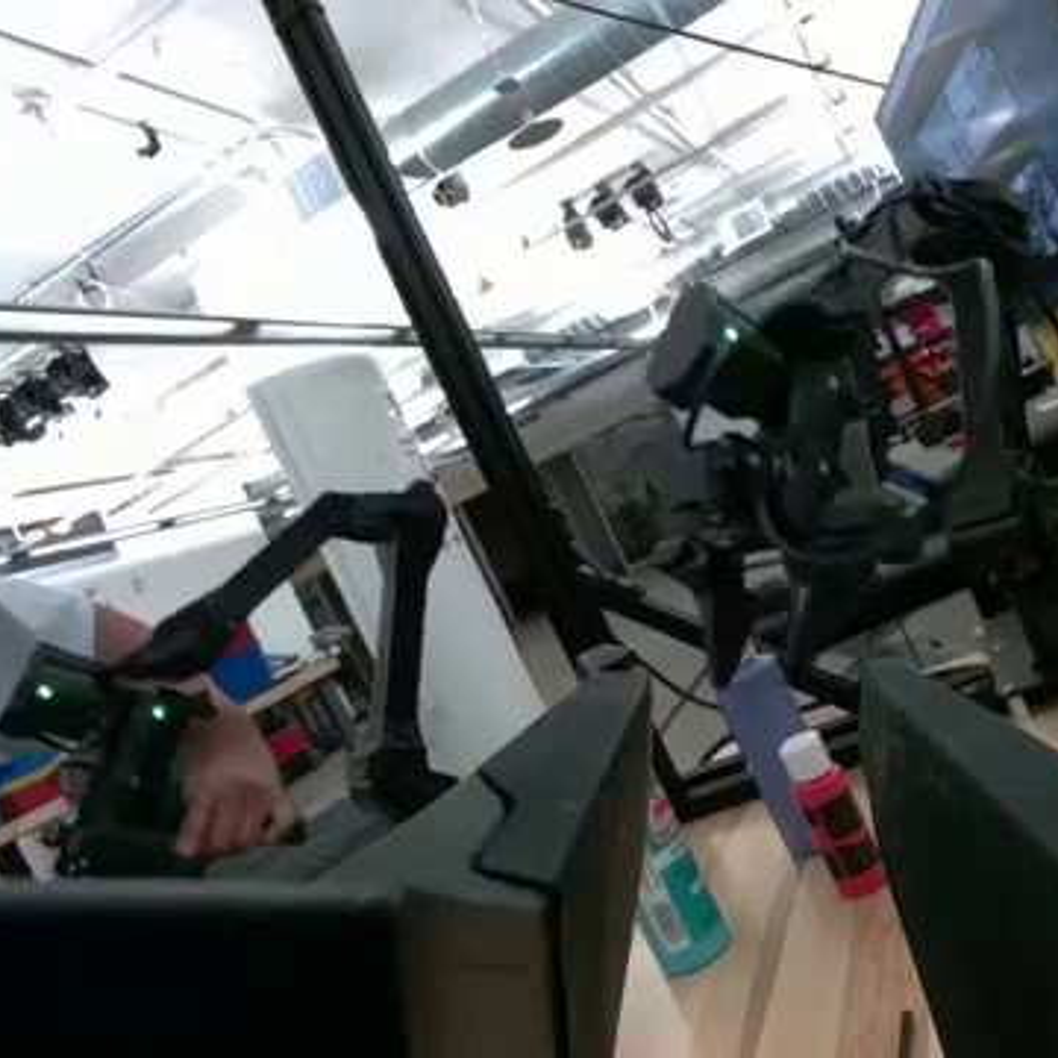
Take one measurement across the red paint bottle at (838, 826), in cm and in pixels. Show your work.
True size ≈ 10.5 cm
Endpoints: (800, 736), (868, 896)
Apparent size = √((868 - 800)² + (896 - 736)²) = 174 px
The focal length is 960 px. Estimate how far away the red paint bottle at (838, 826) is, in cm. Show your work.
Distance from the camera = focal length × true size / apparent size = 960 × 10.5 / 174 = 57.9 cm
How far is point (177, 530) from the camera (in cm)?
479.4
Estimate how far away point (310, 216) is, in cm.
380.1
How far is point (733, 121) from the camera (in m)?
4.911
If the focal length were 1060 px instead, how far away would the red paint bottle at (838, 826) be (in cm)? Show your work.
Distance from the camera = focal length × true size / apparent size = 1060 × 10.5 / 174 = 64.0 cm
